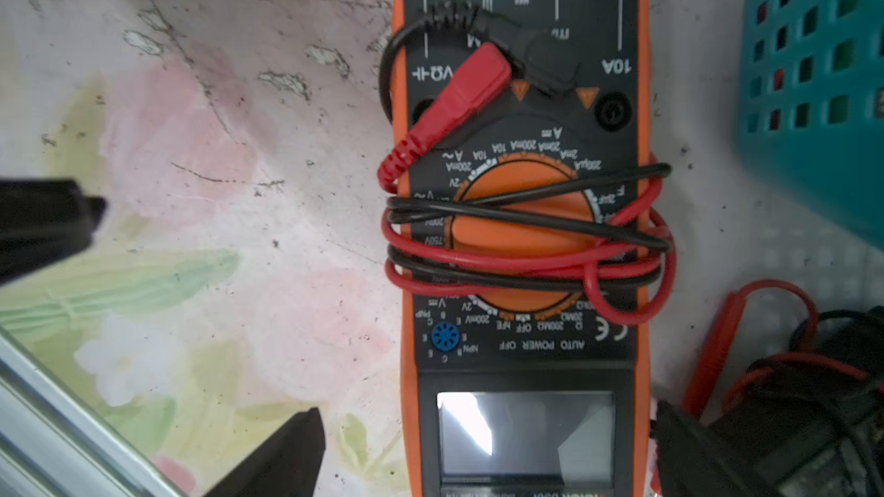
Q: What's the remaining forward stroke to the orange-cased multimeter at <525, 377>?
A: ~0.7 inches
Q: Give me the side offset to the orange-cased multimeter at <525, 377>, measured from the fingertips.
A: right: 0.5 inches
